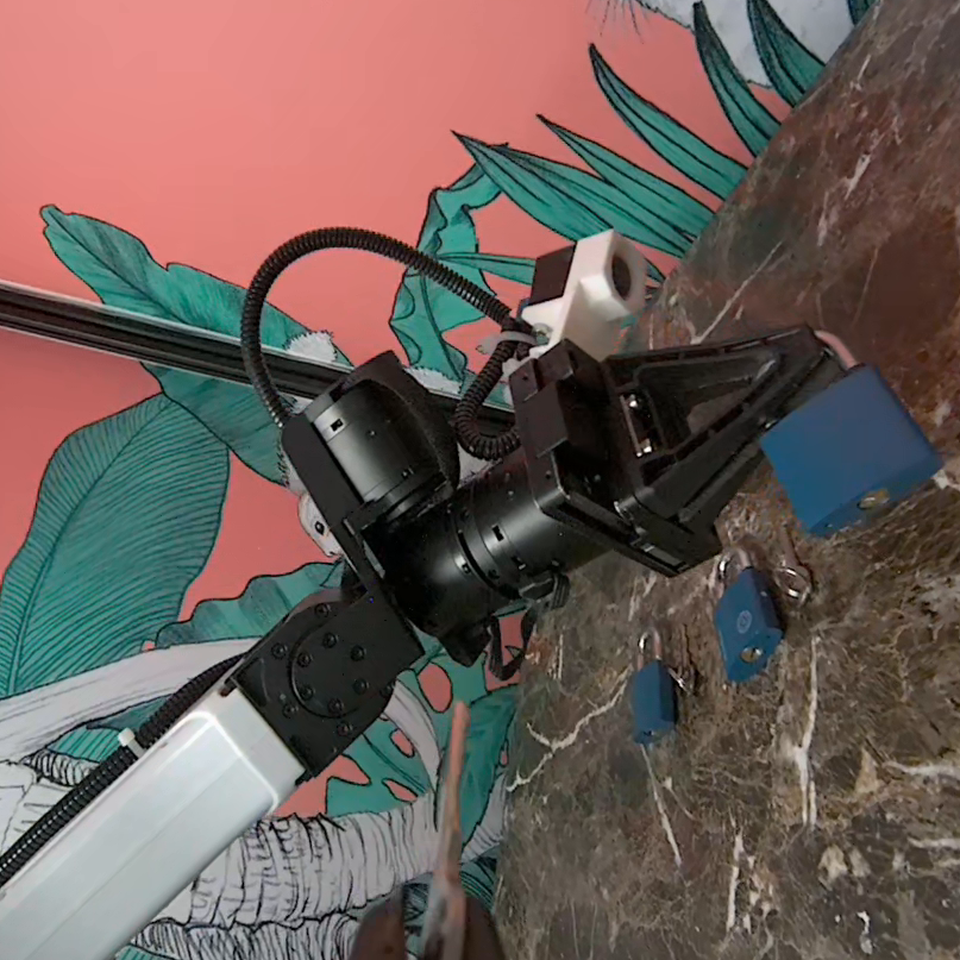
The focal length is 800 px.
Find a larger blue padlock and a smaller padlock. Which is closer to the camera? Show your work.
Larger blue padlock: pixel (847, 447), depth ≈ 26.6 cm
Smaller padlock: pixel (650, 685), depth ≈ 46.1 cm
Depths: 26.6 < 46.1
Closer: larger blue padlock
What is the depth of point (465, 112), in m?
0.561
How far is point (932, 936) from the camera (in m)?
0.247
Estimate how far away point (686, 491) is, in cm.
30.5
